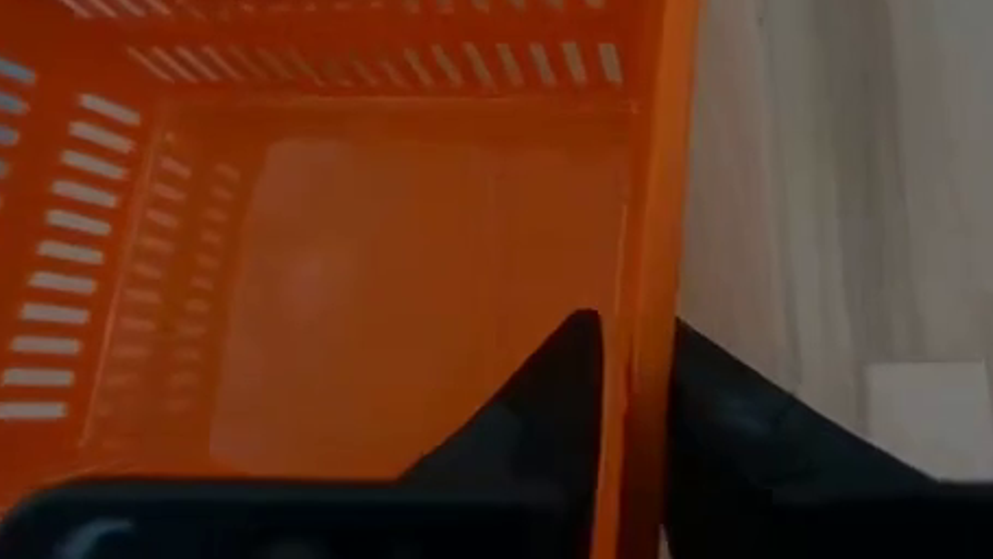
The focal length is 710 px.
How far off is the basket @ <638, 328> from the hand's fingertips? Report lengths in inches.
About 0.9 in from the basket @ <638, 328>.
